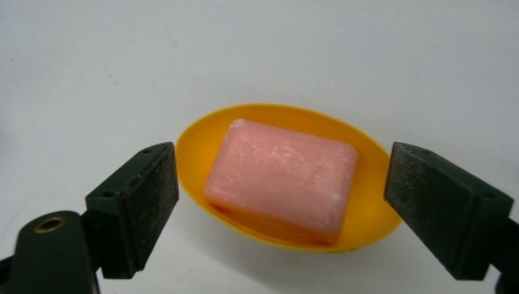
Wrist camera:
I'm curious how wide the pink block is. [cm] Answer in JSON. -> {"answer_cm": 5.0}
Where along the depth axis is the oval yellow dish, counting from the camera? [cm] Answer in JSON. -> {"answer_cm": 13.5}
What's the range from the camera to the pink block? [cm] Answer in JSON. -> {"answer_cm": 14.0}
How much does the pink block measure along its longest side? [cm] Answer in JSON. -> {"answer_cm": 7.3}
